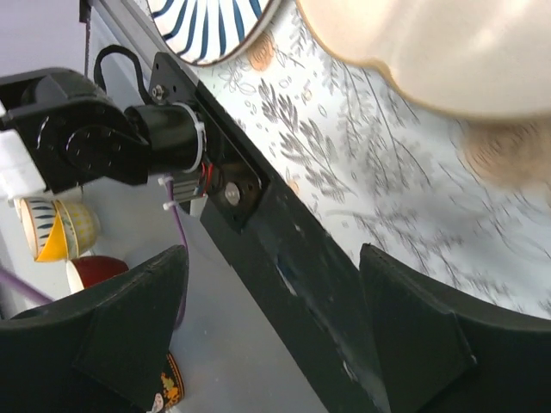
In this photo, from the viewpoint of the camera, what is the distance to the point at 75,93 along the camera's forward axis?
0.223m

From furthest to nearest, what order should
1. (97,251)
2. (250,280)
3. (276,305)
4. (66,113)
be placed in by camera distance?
1. (97,251)
2. (250,280)
3. (276,305)
4. (66,113)

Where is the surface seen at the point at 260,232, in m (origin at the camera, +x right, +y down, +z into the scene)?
(-0.013, 0.019, 0.296)

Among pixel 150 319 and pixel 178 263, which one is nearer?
pixel 150 319

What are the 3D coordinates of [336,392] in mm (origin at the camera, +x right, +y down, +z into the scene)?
(48, 145, 267)

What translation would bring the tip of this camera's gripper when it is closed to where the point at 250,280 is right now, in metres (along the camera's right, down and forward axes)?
(-0.023, 0.047, 0.172)

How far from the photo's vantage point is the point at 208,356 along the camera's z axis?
42.7cm

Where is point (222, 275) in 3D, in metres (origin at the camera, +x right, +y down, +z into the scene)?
(-0.056, 0.069, 0.359)

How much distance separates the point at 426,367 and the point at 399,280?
25mm

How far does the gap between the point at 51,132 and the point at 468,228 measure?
9.86 inches

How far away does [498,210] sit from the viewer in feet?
0.521

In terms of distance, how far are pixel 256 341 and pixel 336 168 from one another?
0.674 feet

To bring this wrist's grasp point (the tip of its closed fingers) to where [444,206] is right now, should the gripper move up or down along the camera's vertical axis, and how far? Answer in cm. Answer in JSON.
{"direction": "up", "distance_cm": 2.1}

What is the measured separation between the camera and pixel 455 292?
0.093m

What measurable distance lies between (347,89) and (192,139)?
15.0cm

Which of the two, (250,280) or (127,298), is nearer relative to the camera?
(127,298)

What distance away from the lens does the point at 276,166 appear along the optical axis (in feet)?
0.858

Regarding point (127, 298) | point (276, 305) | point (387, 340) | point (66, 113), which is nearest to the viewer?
point (127, 298)

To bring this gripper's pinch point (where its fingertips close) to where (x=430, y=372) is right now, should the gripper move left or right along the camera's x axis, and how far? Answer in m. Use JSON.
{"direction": "right", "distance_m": 0.039}

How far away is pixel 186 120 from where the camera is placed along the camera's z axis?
0.964ft

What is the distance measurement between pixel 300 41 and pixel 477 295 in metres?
0.184

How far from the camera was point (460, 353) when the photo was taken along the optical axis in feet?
0.222

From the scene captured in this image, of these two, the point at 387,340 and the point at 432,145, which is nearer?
the point at 387,340

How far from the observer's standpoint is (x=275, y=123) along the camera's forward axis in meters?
0.252

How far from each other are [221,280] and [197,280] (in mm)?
55

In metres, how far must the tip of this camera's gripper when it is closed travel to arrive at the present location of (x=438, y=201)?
0.095

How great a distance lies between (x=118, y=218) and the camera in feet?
1.857
